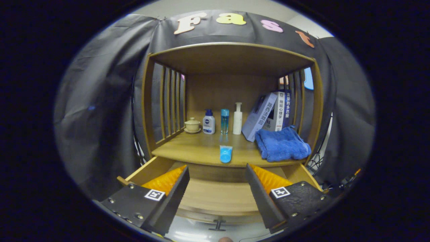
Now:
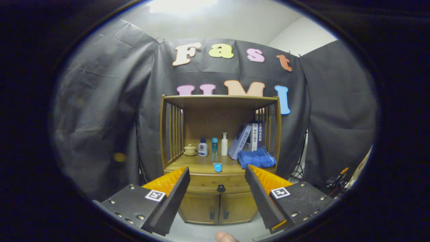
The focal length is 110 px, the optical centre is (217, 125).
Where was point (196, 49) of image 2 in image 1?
[201, 18]
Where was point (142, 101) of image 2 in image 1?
[138, 73]
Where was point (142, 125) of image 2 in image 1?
[138, 98]
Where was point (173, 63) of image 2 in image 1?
[175, 32]
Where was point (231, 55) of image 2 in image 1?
[244, 22]
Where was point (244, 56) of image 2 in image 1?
[259, 25]
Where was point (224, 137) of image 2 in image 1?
[238, 110]
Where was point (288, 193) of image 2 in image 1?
on the gripper
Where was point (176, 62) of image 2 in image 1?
[178, 31]
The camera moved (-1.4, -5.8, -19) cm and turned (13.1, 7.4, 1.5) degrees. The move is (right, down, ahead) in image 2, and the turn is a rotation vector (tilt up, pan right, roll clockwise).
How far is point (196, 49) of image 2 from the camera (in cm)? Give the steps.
Match in image 1: (201, 18)
Lens distortion: too large to triangulate
Depth ≈ 82.0 cm
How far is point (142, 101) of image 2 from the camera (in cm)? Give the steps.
Match in image 1: (138, 73)
Lens distortion: too large to triangulate
Depth ≈ 71.3 cm
